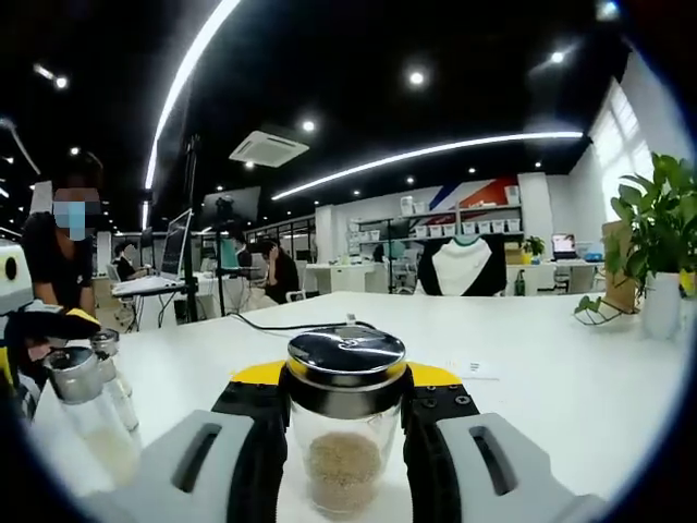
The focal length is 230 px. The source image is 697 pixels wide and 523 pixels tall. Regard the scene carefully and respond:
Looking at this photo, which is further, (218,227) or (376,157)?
(376,157)

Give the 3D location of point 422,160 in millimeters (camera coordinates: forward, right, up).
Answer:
(4367, 1621, 2136)

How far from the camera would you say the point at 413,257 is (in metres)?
4.756

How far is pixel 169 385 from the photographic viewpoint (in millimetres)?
235

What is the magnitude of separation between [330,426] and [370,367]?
0.110 ft

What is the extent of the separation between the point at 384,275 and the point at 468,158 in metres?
3.052

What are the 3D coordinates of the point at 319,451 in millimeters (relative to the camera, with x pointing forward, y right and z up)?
(82, -12, -91)

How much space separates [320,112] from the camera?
2563 mm

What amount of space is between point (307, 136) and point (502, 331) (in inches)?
140.41

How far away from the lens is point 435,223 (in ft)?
16.003

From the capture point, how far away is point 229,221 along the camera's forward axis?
1824 mm

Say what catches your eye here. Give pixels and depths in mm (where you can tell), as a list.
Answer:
- upright seasoning bottle (345, 430): 79 mm
- white table (545, 372)

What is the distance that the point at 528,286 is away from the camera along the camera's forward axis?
1.853 meters

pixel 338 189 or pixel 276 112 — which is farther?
pixel 338 189

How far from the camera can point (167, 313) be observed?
1506 mm

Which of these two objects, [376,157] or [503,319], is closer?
[503,319]

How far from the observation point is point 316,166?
14.140 feet

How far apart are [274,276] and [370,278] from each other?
2.045m
